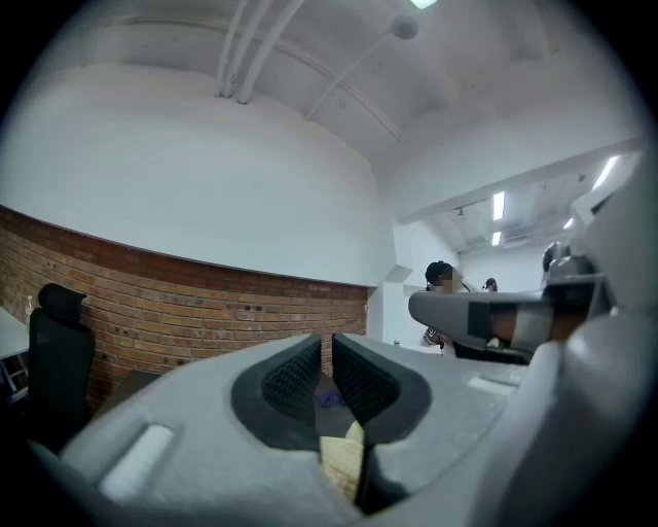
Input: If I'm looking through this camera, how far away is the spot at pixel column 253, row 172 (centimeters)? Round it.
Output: 89 cm
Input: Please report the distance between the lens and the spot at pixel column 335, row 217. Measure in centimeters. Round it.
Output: 129 cm
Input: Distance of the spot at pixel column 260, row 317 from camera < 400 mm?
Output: no
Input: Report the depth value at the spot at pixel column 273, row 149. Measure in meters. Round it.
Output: 1.01 m
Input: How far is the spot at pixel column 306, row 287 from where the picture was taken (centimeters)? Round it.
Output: 117 cm
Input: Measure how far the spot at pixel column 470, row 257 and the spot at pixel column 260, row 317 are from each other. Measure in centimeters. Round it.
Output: 682 cm
